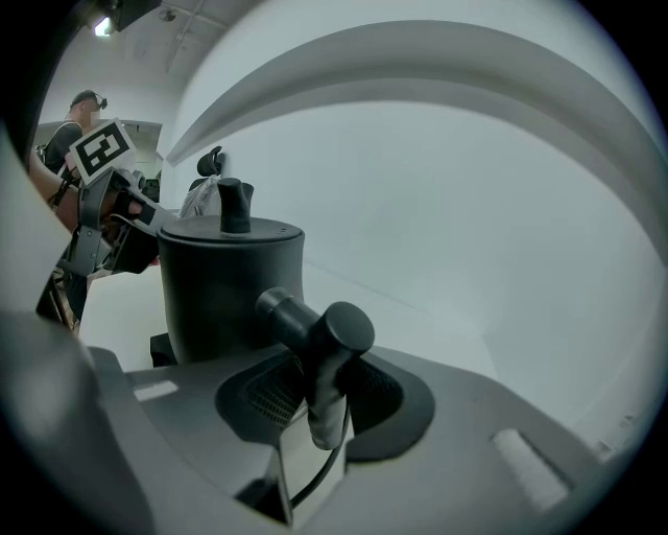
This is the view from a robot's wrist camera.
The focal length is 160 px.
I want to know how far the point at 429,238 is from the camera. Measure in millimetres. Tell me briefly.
About 360mm.

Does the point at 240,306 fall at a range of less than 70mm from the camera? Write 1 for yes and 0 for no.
0

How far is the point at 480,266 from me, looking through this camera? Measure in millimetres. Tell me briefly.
It's roughly 306mm from the lens.

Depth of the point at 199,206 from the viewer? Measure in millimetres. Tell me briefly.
The camera is 671mm from the point at 199,206.

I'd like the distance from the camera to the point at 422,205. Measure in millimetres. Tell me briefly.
It's 352mm away.

